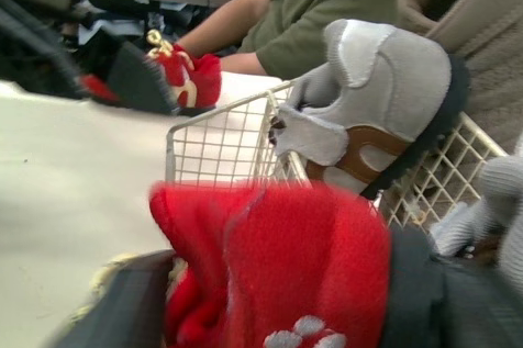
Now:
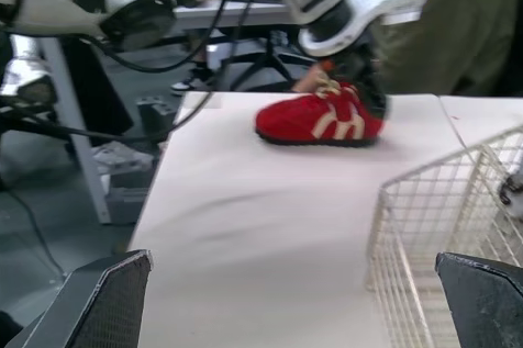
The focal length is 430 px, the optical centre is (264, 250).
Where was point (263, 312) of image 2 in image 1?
[45, 270]
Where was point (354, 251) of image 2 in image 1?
hidden
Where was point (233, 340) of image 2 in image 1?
[1, 300]
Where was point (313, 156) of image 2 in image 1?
[142, 120]
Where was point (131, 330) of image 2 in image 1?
on the gripper
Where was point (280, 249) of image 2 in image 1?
[82, 208]
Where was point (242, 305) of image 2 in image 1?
[21, 263]
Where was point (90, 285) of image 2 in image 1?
on the gripper
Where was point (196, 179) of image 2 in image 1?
out of view
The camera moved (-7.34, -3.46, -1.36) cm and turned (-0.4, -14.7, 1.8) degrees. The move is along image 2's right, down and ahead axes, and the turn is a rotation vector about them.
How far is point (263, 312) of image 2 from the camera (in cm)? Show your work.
Match in image 1: (45, 270)
Lens distortion: small
Corrected for the turn = (45, 270) rotated by (0.4, 14.7, -1.8) degrees = (171, 270)
Shift in x = 171 − 263 = -92 px
Pixels from centre = 171 − 264 = -93 px
Depth = (focal length × move right − pixels from centre × move ahead) / shift = (430 × (-7.34) − (-93) × (-1.36)) / (-92) = (-3156.2 − 126.48) / (-92) = -3282.68 / (-92) = 35.7 cm
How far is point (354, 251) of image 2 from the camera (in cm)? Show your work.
Match in image 1: hidden, so can't triangulate
Estimated depth ≈ 39.6 cm
